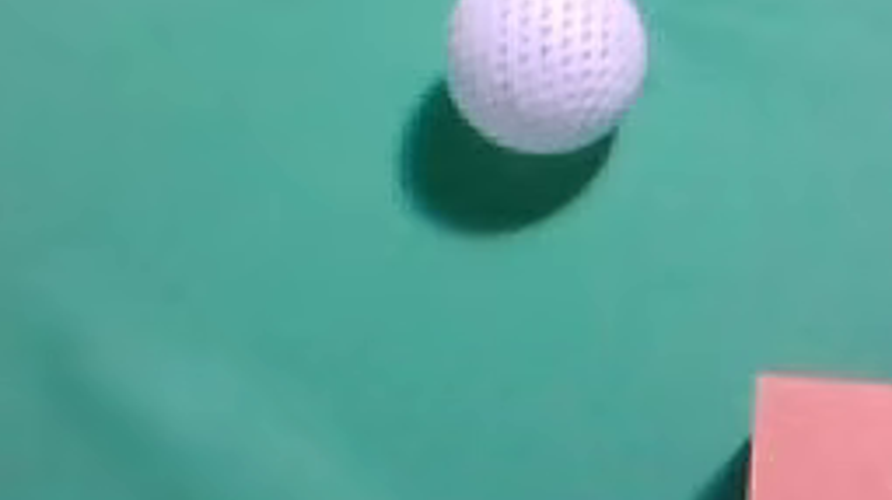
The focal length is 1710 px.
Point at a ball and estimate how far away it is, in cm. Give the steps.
Pixel: (547, 57)
Endpoints: (446, 54), (648, 54)
Size in pixels = 648 - 446 = 202 px
Real size ≈ 4.0 cm
Distance = focal length × real size / size in pixels = 1710 × 4.0 / 202 = 33.9 cm
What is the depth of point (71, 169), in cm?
38.4
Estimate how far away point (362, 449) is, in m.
0.34
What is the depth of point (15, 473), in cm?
35.9
